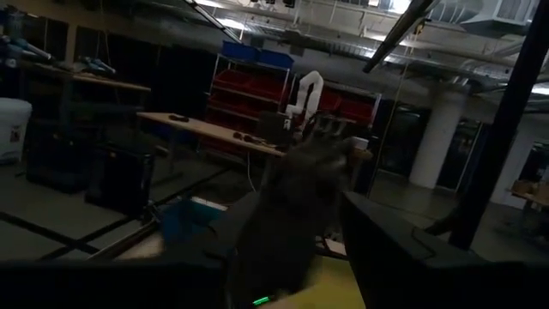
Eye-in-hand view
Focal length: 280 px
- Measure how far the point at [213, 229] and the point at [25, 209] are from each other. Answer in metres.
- Close to 2.76 meters.
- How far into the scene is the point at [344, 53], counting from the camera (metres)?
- Close to 4.65 meters.
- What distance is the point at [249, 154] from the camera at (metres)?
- Close to 3.28 meters.
